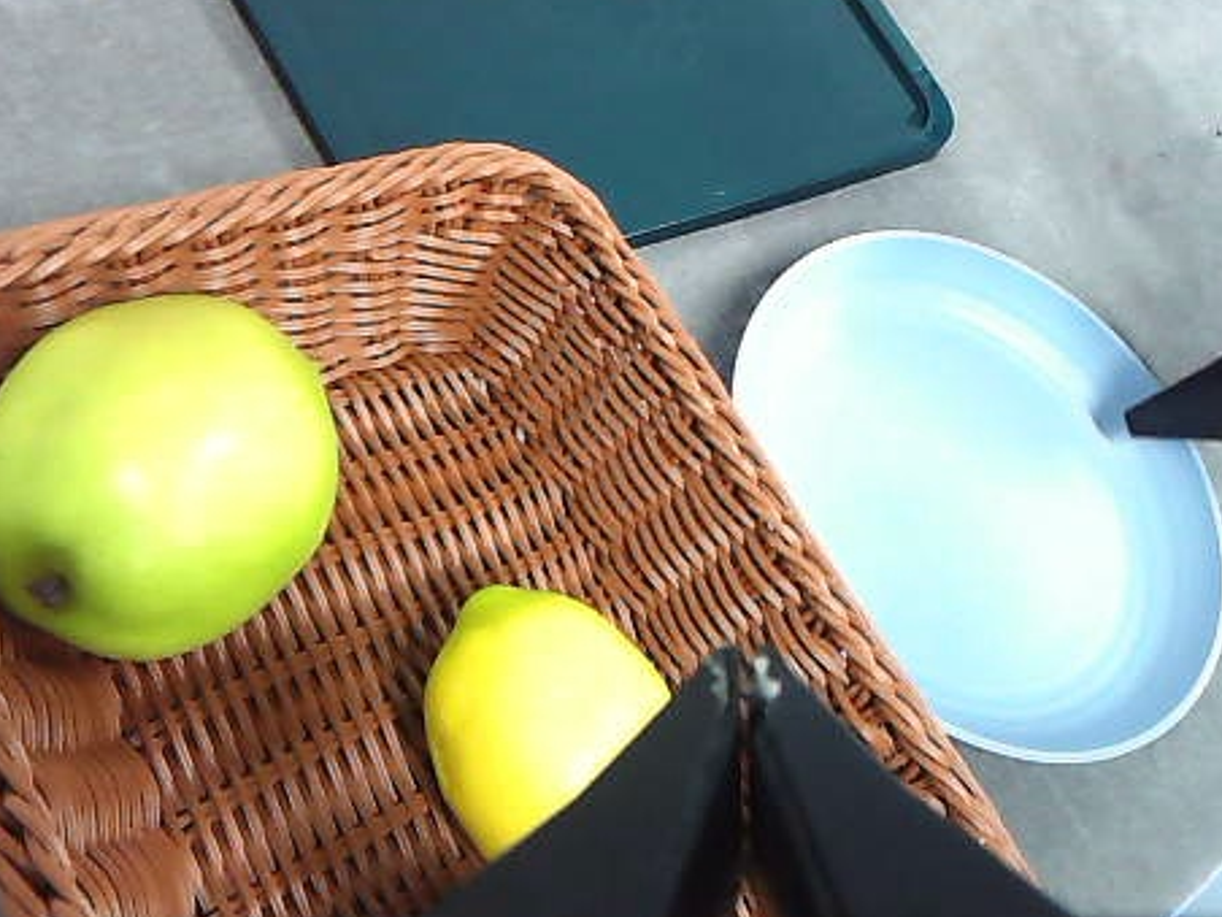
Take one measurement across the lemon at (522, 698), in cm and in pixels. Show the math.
Actual size ≈ 5.3 cm
Edges: (439, 783), (605, 616)
Apparent size = √((605 − 439)² + (783 − 616)²) = 235 px
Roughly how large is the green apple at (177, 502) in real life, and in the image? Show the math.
Actual size ≈ 7.2 cm
Edges: (27, 351), (271, 596)
Apparent size = √((271 − 27)² + (596 − 351)²) = 346 px
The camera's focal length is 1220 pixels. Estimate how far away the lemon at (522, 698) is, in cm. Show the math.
Distance from the camera = focal length × actual size ÷ apparent size = 1220 × 5.3 ÷ 235 = 27.5 cm
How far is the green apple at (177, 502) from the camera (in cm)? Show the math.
Distance from the camera = focal length × actual size ÷ apparent size = 1220 × 7.2 ÷ 346 = 25.4 cm
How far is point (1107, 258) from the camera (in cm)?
55.1
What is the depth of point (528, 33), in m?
0.46
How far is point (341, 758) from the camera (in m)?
0.31
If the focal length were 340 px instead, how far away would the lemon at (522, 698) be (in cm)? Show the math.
Distance from the camera = focal length × actual size ÷ apparent size = 340 × 5.3 ÷ 235 = 7.7 cm
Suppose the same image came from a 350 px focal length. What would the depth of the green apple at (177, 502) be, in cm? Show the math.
Distance from the camera = focal length × actual size ÷ apparent size = 350 × 7.2 ÷ 346 = 7.3 cm
